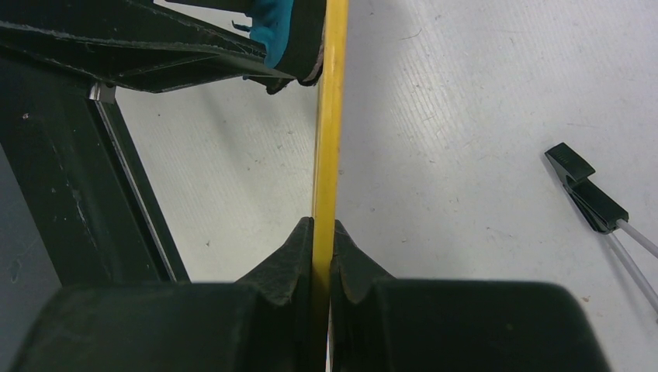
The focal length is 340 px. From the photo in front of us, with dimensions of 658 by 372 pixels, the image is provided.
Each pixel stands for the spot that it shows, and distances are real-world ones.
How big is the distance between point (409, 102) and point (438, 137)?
37 mm

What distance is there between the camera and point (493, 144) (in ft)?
0.875

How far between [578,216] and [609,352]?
111 millimetres

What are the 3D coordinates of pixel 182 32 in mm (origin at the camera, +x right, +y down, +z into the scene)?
(-49, -52, 114)

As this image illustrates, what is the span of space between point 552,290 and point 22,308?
569mm

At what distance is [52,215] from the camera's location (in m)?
0.383

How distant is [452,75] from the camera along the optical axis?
0.269m

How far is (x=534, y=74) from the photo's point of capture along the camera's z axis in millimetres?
255

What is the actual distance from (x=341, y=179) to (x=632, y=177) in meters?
0.220

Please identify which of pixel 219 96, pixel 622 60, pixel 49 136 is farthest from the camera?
pixel 49 136

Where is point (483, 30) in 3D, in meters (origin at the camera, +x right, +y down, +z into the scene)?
(0.122, -0.121, 0.260)

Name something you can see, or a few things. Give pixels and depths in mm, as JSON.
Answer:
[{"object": "eraser", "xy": [291, 31], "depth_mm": 114}]

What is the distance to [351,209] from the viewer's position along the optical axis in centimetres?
30.0

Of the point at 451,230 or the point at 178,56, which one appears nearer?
the point at 178,56

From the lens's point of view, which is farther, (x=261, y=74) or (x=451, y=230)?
(x=451, y=230)

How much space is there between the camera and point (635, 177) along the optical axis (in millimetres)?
246

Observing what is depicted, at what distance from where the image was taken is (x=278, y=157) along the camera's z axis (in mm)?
312

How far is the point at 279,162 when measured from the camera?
1.024 ft
